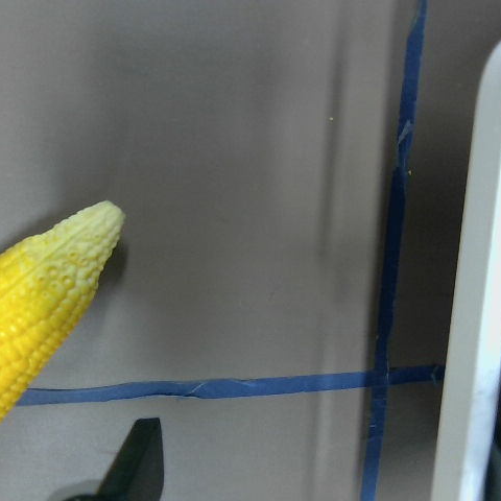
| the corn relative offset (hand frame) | Left by 11.6 cm; up by 2.5 cm; forward by 2.9 cm. |
